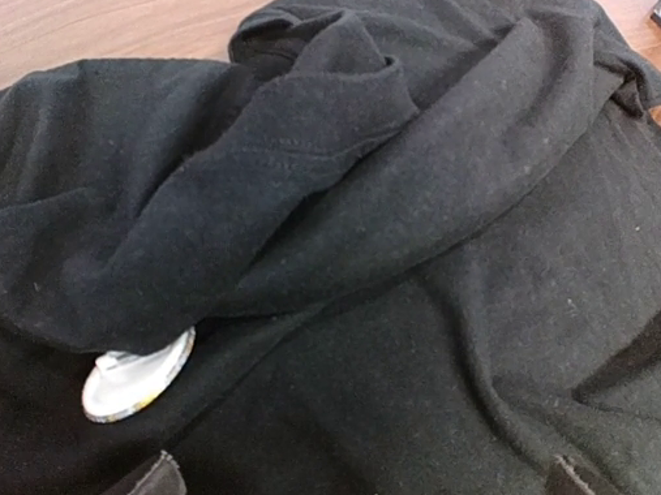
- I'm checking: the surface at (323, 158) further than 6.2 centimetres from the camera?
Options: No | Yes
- Yes
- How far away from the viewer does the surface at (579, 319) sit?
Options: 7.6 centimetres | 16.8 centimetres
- 16.8 centimetres
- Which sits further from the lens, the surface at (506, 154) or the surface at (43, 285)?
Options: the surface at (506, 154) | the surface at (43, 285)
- the surface at (506, 154)
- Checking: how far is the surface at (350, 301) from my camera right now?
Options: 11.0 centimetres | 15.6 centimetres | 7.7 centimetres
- 15.6 centimetres
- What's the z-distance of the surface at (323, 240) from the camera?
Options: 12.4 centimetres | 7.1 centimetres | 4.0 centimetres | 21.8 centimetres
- 12.4 centimetres
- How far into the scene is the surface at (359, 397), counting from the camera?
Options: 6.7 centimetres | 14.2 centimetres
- 14.2 centimetres
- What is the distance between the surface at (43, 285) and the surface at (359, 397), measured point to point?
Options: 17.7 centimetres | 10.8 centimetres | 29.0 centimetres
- 10.8 centimetres
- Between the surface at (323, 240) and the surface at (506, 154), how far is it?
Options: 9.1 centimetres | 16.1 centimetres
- 9.1 centimetres
